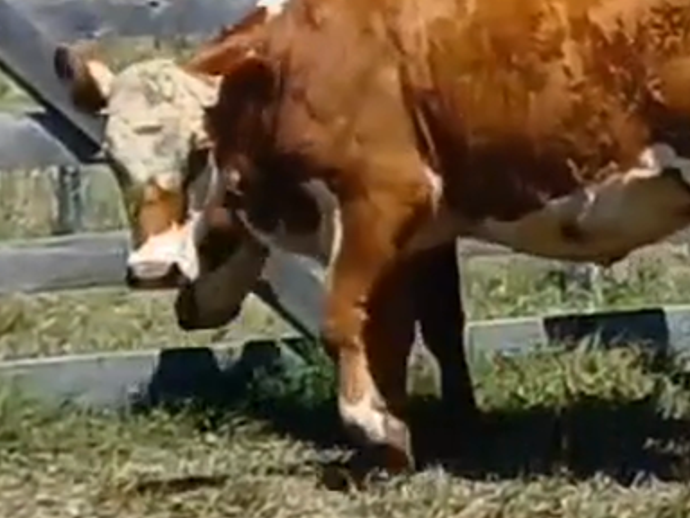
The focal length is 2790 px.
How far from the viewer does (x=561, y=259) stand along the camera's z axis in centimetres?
802

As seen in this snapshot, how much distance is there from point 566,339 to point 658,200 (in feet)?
5.11

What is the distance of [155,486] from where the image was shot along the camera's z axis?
7.61 meters

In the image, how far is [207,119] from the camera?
7708 millimetres

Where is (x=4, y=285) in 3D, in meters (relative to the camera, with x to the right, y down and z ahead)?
(-1.04, 0.08, 8.67)

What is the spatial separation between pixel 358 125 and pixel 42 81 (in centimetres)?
140

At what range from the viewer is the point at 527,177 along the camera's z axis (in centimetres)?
756

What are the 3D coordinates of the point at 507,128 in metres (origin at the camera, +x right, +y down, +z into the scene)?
(0.44, -0.35, 7.54)

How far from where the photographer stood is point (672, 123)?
7.41 metres

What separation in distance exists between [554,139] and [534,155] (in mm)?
73

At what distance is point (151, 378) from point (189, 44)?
151 centimetres

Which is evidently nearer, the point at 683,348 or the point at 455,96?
the point at 455,96

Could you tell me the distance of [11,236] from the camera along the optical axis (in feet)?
38.3

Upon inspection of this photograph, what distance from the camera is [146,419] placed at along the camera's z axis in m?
8.57

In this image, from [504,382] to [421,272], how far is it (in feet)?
2.13

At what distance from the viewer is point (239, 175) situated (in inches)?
307

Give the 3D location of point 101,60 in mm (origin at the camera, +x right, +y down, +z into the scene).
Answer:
(-713, -584, 8303)

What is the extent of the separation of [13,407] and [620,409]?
71.9 inches

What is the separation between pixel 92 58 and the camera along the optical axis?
8.08 meters

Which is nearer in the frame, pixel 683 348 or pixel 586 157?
pixel 586 157

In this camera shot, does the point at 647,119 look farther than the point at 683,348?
No
